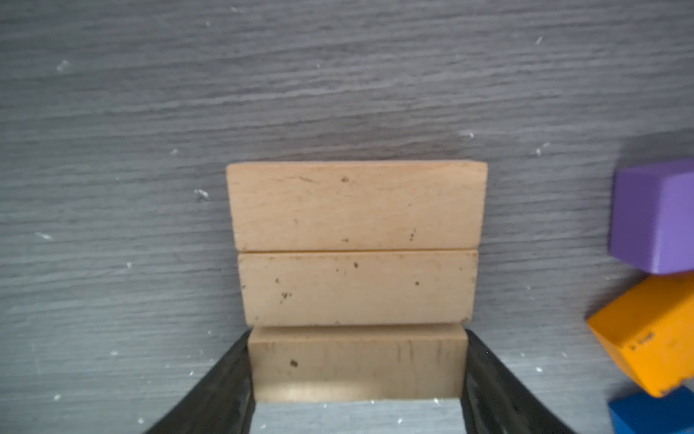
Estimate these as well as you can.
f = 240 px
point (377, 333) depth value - 8 cm
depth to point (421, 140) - 8 cm
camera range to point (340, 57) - 8 cm
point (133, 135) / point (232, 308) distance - 7 cm
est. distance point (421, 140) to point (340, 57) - 4 cm
